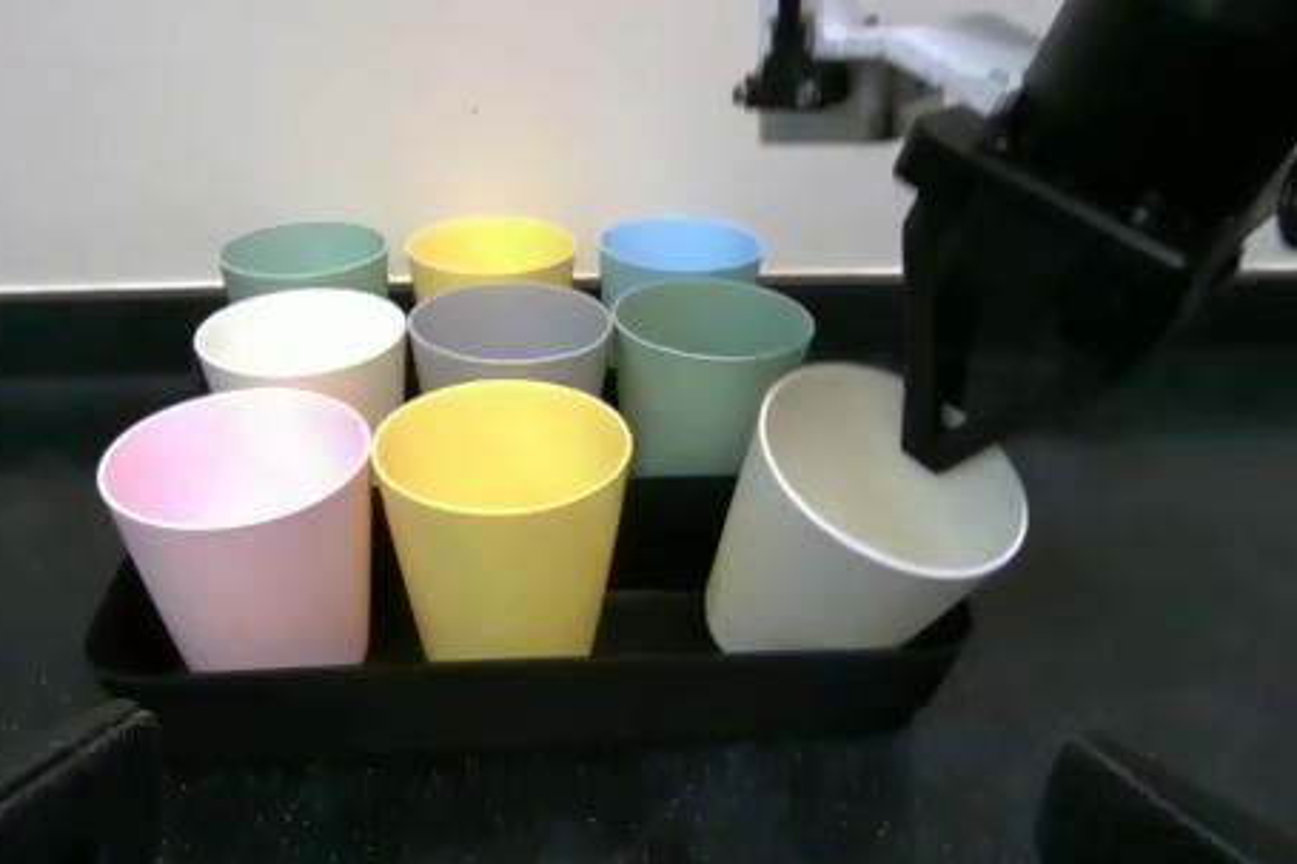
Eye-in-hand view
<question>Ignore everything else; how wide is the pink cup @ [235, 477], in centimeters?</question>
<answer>About 6.5 centimeters.</answer>
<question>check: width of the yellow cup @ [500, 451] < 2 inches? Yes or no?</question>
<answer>No</answer>
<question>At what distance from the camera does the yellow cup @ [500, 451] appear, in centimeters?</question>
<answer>Looks like 31.0 centimeters.</answer>
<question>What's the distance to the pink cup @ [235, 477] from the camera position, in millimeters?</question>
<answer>Estimated at 295 millimeters.</answer>
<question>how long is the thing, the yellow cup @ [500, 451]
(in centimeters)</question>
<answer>around 8.9 centimeters</answer>
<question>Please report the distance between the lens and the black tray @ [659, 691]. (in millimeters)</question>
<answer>I'd say 271 millimeters.</answer>
